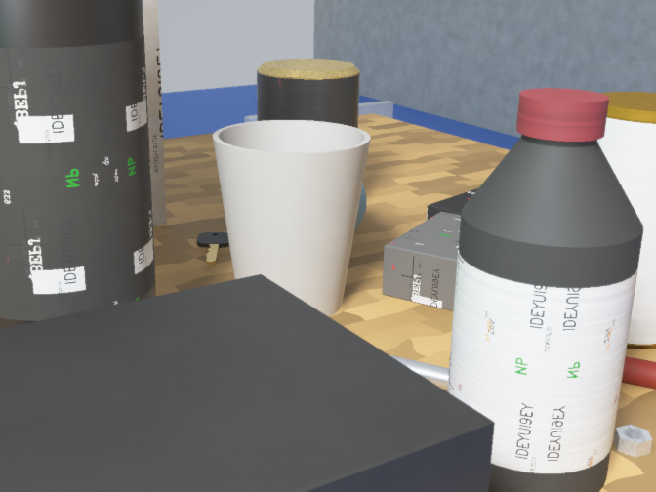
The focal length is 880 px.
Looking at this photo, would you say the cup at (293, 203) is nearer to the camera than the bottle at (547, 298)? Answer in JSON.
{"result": false}
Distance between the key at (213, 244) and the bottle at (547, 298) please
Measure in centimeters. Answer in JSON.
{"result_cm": 32.3}
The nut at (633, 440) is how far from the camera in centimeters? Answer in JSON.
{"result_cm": 35.9}
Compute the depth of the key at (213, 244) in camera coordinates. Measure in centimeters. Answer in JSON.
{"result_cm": 58.5}
